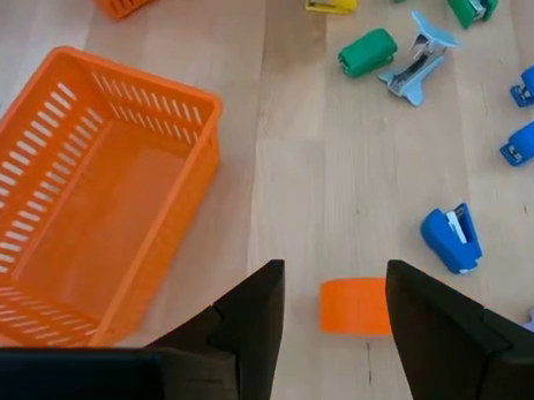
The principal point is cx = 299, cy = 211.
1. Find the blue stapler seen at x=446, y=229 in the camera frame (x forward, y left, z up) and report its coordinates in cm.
(21.5, -8.5, -1.1)
